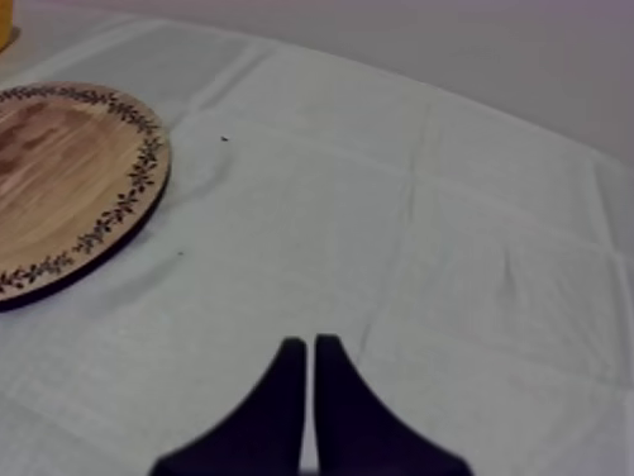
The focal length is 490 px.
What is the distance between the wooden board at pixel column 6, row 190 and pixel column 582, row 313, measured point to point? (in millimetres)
roughly 475 mm
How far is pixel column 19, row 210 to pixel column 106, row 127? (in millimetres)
roughly 115 mm
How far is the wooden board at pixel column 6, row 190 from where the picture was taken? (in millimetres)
roughly 328 mm
